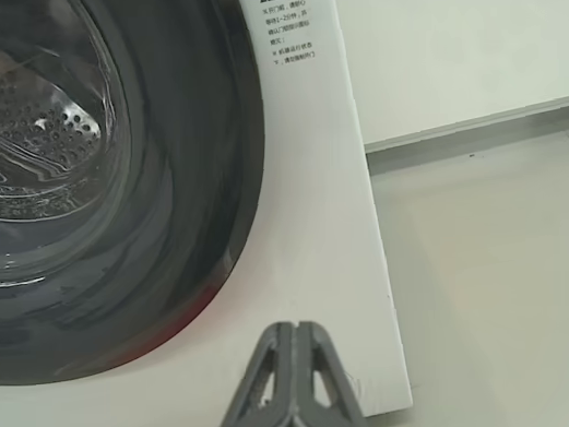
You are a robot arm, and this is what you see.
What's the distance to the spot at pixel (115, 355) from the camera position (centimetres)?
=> around 50.1 cm
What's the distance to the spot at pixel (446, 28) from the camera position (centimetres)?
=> around 102.2 cm
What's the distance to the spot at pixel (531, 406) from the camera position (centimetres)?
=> around 58.7 cm
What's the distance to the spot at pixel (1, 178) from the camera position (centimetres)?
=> around 50.3 cm
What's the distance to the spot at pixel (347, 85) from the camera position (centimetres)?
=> around 43.4 cm
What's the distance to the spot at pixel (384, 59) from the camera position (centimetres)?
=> around 104.4 cm
